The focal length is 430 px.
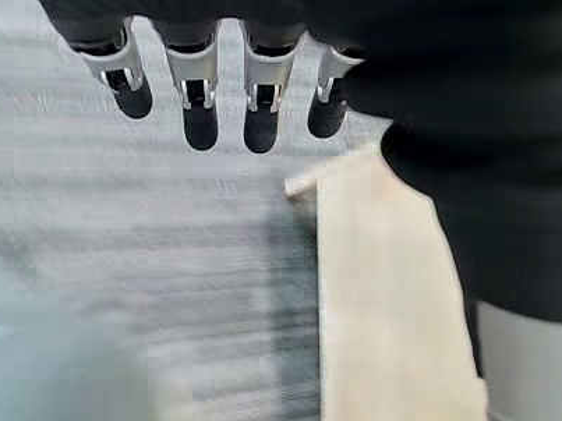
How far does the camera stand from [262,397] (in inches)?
23.82

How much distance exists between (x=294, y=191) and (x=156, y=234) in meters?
0.21

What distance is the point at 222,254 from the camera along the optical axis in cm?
59.2

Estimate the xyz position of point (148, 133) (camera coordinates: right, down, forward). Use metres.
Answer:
(-0.176, -0.102, 0.560)

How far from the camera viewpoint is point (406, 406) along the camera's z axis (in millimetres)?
437

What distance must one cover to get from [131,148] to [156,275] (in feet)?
0.55

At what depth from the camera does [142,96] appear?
16.5 centimetres

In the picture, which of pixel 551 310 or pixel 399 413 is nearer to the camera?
pixel 551 310

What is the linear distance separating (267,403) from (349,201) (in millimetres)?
308

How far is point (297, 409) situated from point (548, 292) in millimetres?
635

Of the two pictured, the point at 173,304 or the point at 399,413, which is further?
the point at 173,304

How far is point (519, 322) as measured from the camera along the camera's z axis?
0.207 ft

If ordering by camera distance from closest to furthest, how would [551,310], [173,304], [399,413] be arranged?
[551,310]
[399,413]
[173,304]

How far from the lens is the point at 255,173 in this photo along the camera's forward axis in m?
0.63

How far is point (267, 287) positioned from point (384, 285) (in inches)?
7.89

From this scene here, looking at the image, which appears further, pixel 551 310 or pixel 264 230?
pixel 264 230

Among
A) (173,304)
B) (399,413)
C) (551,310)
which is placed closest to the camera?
(551,310)

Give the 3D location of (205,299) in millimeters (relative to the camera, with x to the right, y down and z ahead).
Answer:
(-101, 119, 574)

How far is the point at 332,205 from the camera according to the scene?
0.56 metres

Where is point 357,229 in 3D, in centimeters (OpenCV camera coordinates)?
(8.8, 2.2, 51.1)

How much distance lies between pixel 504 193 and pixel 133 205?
0.53 m

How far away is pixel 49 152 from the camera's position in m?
0.50

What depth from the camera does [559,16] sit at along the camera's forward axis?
0.04 m
